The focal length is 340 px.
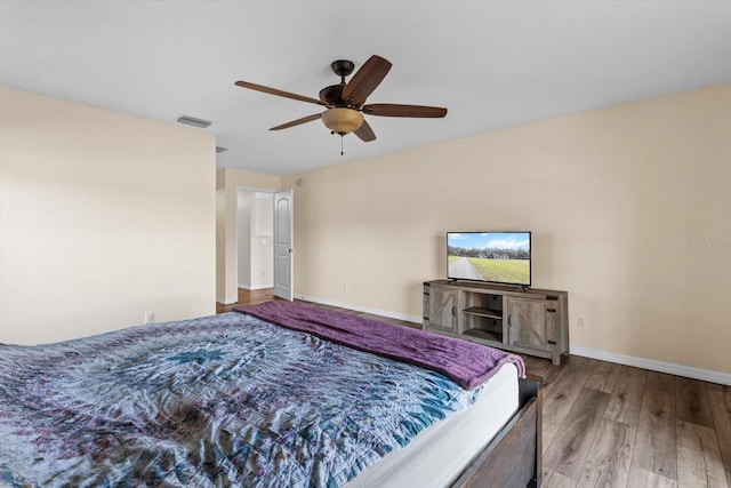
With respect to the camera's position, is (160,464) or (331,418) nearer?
(160,464)

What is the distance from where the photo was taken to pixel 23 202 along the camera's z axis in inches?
116

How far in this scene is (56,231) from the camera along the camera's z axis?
311 centimetres

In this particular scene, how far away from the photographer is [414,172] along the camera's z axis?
4.82 m

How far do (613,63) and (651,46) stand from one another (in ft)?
0.79

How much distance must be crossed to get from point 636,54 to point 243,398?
323cm

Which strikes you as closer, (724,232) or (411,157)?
(724,232)

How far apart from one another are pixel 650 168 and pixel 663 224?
1.73ft

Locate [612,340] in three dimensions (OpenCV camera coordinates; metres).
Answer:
(2.43, 0.94, 3.32)

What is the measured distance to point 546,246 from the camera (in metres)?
3.70

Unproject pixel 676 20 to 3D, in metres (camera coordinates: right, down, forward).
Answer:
(1.85, -1.33, 2.01)

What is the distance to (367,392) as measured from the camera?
1.27 metres

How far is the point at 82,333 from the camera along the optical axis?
3.24 m

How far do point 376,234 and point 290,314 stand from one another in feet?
9.90

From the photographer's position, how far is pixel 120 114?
3461mm

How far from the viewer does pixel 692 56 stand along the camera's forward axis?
2406mm

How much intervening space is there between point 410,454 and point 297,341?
100cm

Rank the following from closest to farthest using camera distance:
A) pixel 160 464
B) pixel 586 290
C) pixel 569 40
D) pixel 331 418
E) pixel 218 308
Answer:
pixel 160 464 < pixel 331 418 < pixel 569 40 < pixel 586 290 < pixel 218 308

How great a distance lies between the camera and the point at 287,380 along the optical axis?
1.40 m

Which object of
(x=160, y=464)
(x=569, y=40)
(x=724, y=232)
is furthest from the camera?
(x=724, y=232)

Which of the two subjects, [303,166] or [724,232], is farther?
[303,166]

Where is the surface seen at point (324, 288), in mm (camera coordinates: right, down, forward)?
(-729, 800, 6074)

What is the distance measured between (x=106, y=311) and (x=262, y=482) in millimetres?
3466
